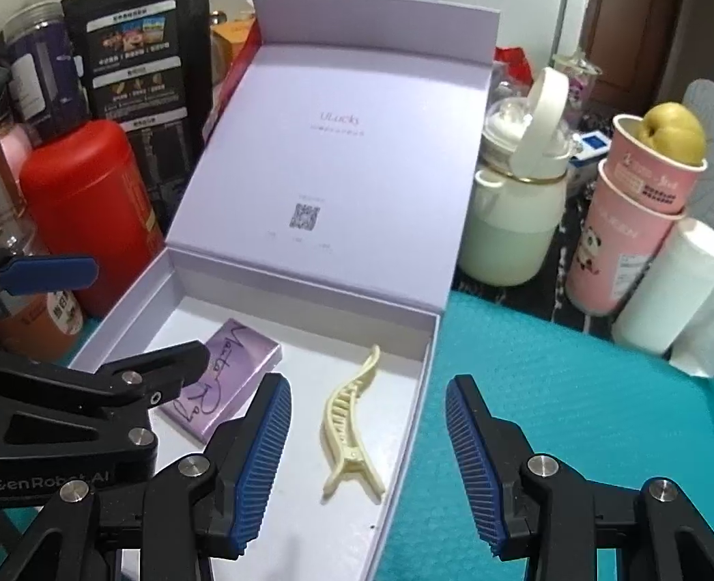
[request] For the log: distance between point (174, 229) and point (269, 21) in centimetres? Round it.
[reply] 21cm.
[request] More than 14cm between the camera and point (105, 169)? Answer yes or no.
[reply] Yes.
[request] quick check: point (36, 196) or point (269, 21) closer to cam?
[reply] Point (36, 196).
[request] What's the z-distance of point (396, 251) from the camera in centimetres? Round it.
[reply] 28cm.
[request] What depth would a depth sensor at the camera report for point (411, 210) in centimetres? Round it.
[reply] 29cm.
